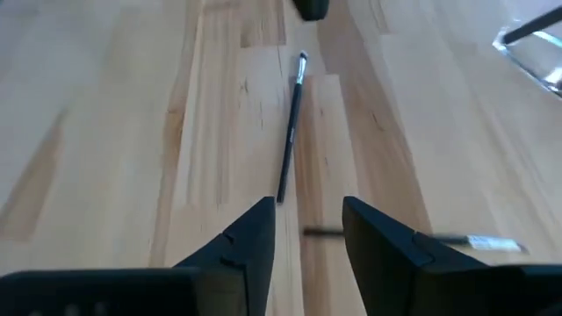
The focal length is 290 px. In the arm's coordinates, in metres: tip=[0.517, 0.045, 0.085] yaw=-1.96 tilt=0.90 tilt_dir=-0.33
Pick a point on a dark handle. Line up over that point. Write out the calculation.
Dark handle: pixel (295, 102)
Going straight down, the gripper lands at: (312, 254)
Gap right in the picture ≈ -0.009 m
Gap up in the picture ≈ 0.120 m
Picture right, in the arm's axes = (cos(yaw), sin(yaw)) = (cos(-1.96), sin(-1.96)) = (-0.379, -0.925)
Picture up, in the arm's axes = (-sin(yaw), cos(yaw)) = (0.925, -0.379)
Move = gap right × picture right + gap up × picture up = -0.009 × (-0.379, -0.925) + 0.120 × (0.925, -0.379) = (0.114, -0.037) m
New position = tip + move = (0.517, 0.045) + (0.114, -0.037) = (0.631, 0.008) m
Length of the move = √(0.114² + (-0.037)²) = 0.120 m
Lined up before moving (within 0.02 m)? 0.120 ≥ 0.02, so no
